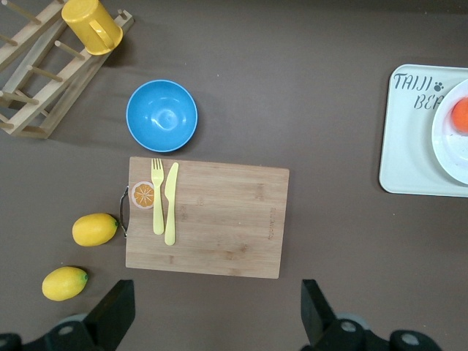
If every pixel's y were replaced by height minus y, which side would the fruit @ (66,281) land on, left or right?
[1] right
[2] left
2

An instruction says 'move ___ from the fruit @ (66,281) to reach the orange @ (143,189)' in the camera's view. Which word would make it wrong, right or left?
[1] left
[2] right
1

